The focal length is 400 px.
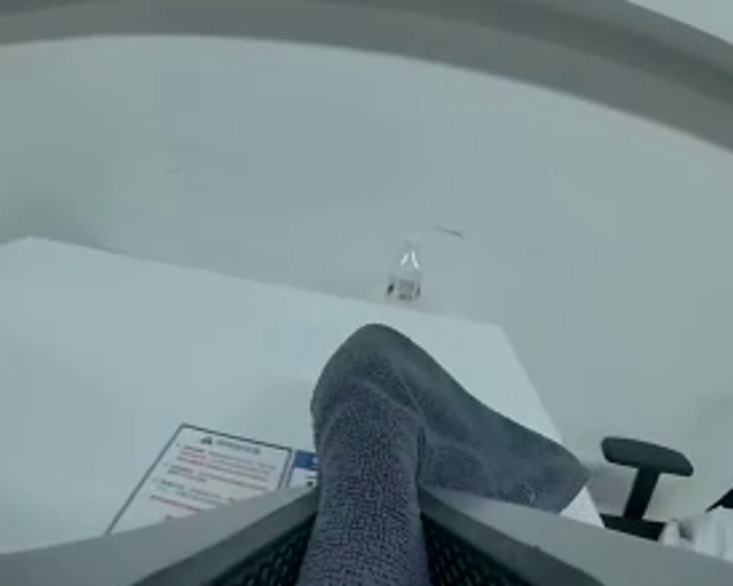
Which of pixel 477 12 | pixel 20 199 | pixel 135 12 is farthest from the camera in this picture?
pixel 20 199

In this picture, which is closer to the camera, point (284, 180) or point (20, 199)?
point (284, 180)

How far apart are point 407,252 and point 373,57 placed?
17.17 inches

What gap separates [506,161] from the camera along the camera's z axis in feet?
2.614

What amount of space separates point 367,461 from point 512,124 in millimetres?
840

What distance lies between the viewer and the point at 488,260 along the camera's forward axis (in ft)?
2.829

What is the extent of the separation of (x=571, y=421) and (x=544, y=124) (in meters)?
0.711

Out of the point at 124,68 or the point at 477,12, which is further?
the point at 124,68

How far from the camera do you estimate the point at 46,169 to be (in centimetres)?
103.1

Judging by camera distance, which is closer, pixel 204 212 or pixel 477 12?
pixel 477 12

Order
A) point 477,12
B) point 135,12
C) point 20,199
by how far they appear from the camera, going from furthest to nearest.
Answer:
point 20,199, point 135,12, point 477,12

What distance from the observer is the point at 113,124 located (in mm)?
945

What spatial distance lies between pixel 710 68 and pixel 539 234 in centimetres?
53.9

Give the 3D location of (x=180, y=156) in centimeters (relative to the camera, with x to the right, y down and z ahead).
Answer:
(-46.8, -34.2, 93.4)

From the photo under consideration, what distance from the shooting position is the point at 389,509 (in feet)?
0.277

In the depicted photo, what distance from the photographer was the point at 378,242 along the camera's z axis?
2.953ft

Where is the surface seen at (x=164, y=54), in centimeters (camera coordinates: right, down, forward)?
(-51.0, -59.8, 86.7)

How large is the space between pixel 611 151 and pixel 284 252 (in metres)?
0.768

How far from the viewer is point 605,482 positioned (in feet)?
3.126

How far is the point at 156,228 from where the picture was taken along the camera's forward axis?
1.003 metres

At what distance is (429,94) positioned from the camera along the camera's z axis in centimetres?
79.0

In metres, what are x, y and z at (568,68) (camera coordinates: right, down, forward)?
(0.416, -0.466, 0.716)

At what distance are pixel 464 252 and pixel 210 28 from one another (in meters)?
0.807
